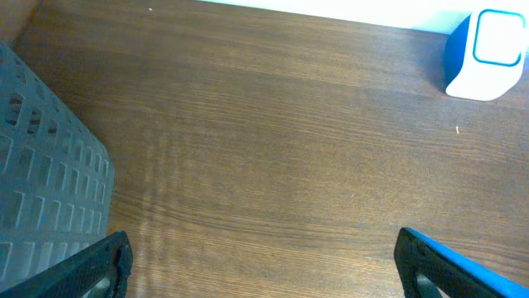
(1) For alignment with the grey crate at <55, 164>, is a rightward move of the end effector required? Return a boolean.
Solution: False
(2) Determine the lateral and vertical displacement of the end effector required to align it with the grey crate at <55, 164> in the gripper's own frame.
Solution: Left: 20.7 cm; down: 5.6 cm
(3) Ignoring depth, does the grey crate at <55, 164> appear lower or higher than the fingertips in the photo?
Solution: Higher
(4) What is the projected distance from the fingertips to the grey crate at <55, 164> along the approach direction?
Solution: 15.8 cm
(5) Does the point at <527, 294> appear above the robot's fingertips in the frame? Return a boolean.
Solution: False
